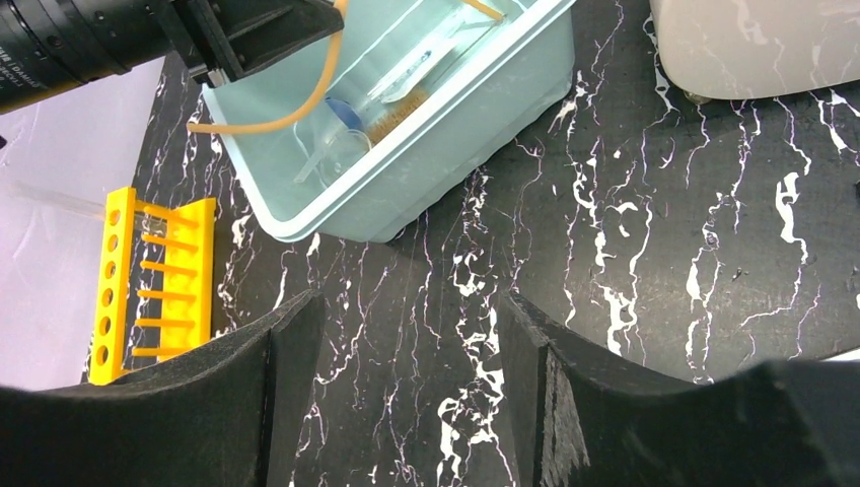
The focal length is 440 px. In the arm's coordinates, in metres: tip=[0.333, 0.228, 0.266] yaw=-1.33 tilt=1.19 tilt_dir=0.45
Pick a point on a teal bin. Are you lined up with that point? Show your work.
Teal bin: pixel (500, 80)
Where the gripper would land if lowered vertically: (553, 339)
Gap right in the picture ≈ 0.001 m
Gap up in the picture ≈ 0.172 m
Picture right, in the arm's axes = (cos(yaw), sin(yaw)) = (cos(-1.33), sin(-1.33)) = (0.238, -0.971)
Picture up, in the arm's axes = (-sin(yaw), cos(yaw)) = (0.971, 0.238)
Move = gap right × picture right + gap up × picture up = 0.001 × (0.238, -0.971) + 0.172 × (0.971, 0.238) = (0.167, 0.040) m
New position = tip + move = (0.333, 0.228) + (0.167, 0.040) = (0.500, 0.268) m
Length of the move = √(0.167² + 0.040²) = 0.172 m
Lined up (within 0.02 m)? 0.172 ≥ 0.02, so no
